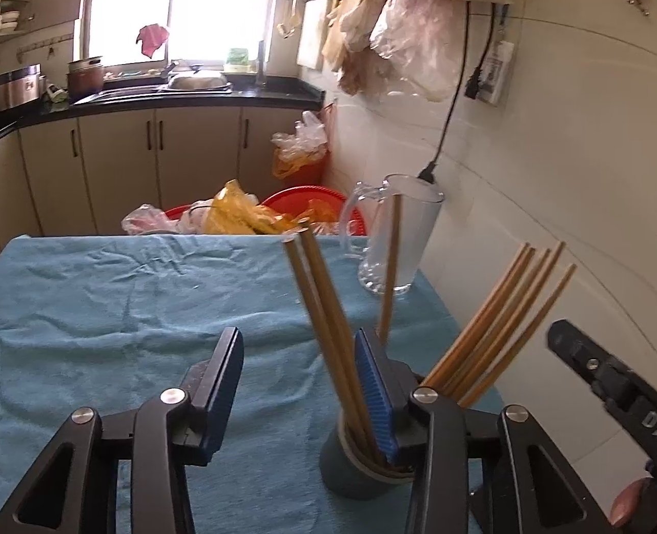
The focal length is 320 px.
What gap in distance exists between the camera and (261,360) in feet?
1.02

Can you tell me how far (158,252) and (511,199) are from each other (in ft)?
1.78

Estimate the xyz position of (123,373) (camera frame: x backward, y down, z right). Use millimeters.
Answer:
(-253, 110, -201)

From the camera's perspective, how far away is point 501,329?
0.587 ft

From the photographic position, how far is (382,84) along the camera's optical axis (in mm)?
758

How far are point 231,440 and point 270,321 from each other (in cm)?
14.8

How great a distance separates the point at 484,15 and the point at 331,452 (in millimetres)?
665

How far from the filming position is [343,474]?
193mm

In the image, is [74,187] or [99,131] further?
[74,187]

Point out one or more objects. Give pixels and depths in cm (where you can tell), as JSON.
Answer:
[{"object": "blue cloth", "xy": [98, 323], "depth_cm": 28.7}, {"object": "grey holder cup", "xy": [354, 469], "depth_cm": 17.4}, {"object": "tiled wall", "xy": [584, 169]}]

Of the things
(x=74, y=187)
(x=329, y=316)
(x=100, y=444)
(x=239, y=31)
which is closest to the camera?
(x=100, y=444)

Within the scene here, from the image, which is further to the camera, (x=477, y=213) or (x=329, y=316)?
(x=477, y=213)

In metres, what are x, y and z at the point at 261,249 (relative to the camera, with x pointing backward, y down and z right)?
(-0.457, -0.025, -0.098)

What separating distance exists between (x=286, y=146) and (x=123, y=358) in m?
1.00

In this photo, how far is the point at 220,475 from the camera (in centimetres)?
20.9

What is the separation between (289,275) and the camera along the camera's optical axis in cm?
42.8

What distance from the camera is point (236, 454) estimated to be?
0.23 metres

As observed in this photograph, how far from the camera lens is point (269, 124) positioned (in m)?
1.22
